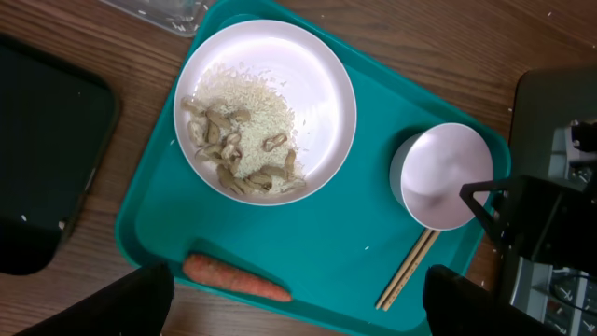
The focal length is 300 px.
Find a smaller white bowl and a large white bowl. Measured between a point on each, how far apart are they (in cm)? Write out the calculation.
Smaller white bowl: pixel (442, 161), depth ≈ 37.5 cm
Large white bowl: pixel (272, 46), depth ≈ 31.1 cm
Offset in the image plane ≈ 23.6 cm
Depth offset = 37.5 - 31.1 = 6.4 cm
Distance = √(offset in the image plane² + depth offset²) = √(23.6² + 6.4²) = 24.5 cm
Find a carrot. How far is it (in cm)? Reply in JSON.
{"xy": [206, 270], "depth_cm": 30.4}
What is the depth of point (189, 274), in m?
0.302
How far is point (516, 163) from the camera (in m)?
0.409
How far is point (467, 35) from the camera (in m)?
0.374
